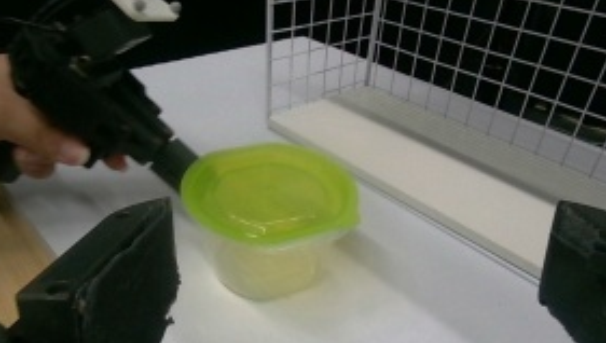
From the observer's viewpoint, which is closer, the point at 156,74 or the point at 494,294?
the point at 494,294

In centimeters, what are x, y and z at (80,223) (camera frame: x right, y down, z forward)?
(-16.1, 3.8, 34.0)

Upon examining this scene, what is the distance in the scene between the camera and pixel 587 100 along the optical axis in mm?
470

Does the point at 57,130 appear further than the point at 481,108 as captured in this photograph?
No

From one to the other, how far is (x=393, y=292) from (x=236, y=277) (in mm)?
101

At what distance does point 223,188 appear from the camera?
0.283 meters

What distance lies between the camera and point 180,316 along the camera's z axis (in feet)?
0.894

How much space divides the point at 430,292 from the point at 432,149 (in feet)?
0.576

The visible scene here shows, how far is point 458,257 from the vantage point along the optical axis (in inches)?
12.94

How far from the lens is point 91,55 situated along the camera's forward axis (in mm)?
282

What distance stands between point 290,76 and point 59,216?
33.8cm

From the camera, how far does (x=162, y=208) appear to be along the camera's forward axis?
0.291 feet

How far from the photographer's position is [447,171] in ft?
1.337

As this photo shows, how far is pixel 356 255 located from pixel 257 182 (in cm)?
9.1

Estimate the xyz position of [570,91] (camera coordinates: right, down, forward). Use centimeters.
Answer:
(27.8, -8.2, 48.6)

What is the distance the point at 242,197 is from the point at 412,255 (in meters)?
0.132

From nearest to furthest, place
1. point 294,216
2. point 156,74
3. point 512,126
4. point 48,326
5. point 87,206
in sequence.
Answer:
point 48,326 → point 294,216 → point 87,206 → point 512,126 → point 156,74

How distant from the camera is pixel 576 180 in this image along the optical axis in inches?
15.89

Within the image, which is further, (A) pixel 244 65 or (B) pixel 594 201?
(A) pixel 244 65

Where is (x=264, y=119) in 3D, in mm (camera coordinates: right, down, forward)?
(-40, -54, 501)

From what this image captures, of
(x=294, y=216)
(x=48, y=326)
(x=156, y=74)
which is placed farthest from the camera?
(x=156, y=74)

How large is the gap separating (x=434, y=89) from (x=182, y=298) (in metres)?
0.414

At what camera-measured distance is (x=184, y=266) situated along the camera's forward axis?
1.013ft
